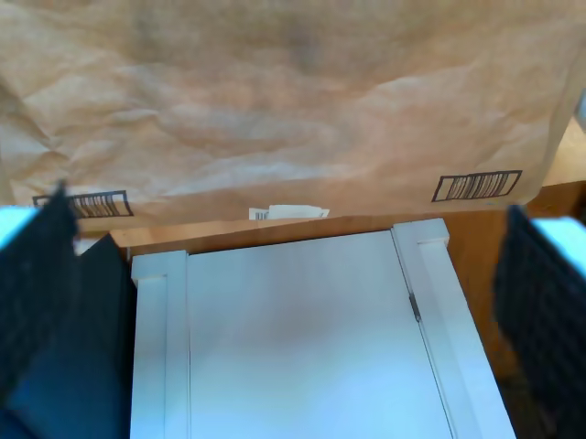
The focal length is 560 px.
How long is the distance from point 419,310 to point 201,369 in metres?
0.759

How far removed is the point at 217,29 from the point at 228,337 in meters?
1.564

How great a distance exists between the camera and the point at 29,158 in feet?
1.419

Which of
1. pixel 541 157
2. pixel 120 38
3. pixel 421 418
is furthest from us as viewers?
pixel 421 418

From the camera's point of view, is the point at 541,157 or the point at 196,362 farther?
the point at 196,362

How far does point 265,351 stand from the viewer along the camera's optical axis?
71.79 inches

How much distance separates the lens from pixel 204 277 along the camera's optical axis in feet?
6.619

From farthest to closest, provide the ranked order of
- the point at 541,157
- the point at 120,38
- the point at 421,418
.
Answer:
the point at 421,418 → the point at 541,157 → the point at 120,38

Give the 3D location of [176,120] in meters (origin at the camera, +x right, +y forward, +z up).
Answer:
(-0.098, 0.444, 0.077)

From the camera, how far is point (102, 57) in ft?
1.317

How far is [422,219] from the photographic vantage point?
7.055ft

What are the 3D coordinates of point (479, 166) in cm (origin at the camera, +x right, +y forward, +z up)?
(17.1, 53.5, 4.8)

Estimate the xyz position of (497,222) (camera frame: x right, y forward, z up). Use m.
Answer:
(0.759, 2.149, -0.020)

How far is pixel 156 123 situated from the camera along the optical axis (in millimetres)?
442

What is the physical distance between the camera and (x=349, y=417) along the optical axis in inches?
66.21

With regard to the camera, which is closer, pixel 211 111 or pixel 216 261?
pixel 211 111

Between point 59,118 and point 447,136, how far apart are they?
32.2 cm

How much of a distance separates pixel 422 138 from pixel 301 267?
1586mm

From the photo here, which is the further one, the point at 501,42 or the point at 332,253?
the point at 332,253

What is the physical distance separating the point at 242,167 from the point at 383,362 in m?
1.451

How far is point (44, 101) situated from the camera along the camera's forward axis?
0.404 m

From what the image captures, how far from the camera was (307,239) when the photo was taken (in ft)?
7.133

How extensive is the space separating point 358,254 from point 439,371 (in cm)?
51.6
